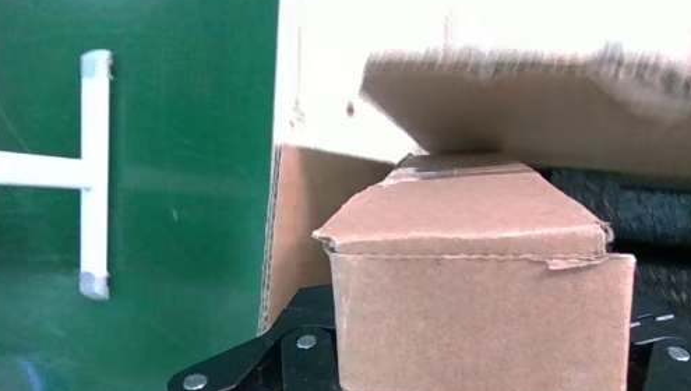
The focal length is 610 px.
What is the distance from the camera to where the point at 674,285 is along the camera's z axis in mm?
313

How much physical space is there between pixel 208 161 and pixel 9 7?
2.147ft

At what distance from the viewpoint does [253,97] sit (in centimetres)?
130.8

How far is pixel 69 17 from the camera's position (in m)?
1.509

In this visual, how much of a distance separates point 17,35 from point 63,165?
1.203 ft

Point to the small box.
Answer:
(475, 376)

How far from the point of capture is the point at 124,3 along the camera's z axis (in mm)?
1434

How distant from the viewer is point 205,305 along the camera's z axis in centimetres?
140.4

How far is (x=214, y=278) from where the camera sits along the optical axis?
4.553 ft

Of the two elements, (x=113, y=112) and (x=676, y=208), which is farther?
(x=113, y=112)

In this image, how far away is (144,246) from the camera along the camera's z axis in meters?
1.465

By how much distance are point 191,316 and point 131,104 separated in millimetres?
494

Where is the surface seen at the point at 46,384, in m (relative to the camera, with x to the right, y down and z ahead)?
(-0.777, 0.500, 1.648)

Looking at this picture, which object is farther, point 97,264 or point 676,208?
point 97,264

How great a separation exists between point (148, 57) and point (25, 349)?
0.856m

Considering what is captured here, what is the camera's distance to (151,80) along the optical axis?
4.655 feet

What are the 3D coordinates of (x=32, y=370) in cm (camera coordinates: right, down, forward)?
(-81.9, 46.7, 166.7)
